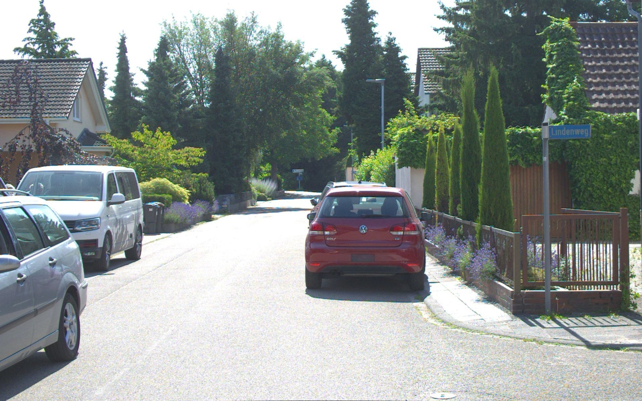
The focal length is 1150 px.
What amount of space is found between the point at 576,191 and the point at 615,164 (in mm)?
1552

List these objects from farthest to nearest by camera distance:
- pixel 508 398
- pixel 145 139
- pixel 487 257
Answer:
1. pixel 145 139
2. pixel 487 257
3. pixel 508 398

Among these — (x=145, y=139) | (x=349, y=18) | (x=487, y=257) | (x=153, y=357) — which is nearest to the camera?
(x=153, y=357)

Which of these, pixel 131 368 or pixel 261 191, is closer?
pixel 131 368

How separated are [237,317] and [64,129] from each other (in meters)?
25.4

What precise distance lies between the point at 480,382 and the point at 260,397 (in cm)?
182

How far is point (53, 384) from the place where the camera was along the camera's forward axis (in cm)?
897

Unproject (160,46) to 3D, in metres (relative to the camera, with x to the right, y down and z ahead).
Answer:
(-9.25, -8.67, 66.87)

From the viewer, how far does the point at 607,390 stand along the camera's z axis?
8.61 meters

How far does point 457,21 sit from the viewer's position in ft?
211

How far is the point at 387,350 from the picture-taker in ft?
35.1

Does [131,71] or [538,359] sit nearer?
[538,359]

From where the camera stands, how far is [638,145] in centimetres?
2705

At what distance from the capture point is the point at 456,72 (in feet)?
219

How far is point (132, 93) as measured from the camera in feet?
193

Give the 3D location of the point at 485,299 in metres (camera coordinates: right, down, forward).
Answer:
(2.18, 1.34, 15.02)

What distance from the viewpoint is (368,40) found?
221 feet

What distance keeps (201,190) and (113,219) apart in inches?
1016

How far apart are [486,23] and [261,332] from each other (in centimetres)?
4193

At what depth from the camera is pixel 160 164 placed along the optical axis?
1877 inches

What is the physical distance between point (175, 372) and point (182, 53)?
52.7 metres

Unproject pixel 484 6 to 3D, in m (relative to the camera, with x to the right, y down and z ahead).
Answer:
(9.17, -10.48, 63.57)

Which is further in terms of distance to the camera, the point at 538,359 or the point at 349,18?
the point at 349,18
